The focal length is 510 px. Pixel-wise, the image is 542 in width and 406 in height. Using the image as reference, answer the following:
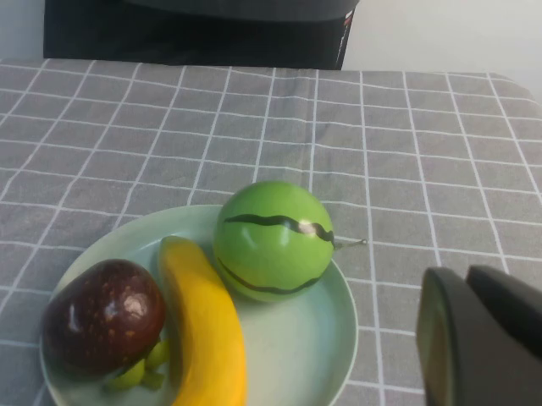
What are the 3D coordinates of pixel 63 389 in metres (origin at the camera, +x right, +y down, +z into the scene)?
(-0.117, 0.100, 0.296)

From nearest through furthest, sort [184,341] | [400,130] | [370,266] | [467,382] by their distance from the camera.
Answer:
[467,382] → [184,341] → [370,266] → [400,130]

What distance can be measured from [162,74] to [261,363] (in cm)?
41.5

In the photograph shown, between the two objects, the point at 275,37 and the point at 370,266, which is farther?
the point at 275,37

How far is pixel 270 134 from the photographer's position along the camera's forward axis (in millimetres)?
535

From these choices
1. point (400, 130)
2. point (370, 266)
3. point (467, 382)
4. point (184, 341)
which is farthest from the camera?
point (400, 130)

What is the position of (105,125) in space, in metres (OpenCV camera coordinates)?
(-0.170, -0.092, 0.534)

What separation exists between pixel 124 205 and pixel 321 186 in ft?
0.579

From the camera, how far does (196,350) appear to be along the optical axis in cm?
28.3

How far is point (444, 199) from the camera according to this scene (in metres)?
0.473

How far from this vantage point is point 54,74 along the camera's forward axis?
0.606m

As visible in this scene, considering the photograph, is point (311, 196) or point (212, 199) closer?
point (311, 196)

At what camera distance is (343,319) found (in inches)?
13.74

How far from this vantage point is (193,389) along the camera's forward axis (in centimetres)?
26.2

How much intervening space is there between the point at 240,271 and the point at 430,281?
21.4cm

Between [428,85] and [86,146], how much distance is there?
1.337ft

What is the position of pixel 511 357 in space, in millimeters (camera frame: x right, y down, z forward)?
(38, 23, 82)

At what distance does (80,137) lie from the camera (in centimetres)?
51.6

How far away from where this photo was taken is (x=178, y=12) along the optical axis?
61.0 cm

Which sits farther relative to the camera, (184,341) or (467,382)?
(184,341)

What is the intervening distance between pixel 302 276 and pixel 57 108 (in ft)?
1.229

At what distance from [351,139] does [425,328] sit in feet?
1.449

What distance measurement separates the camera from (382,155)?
20.44 inches
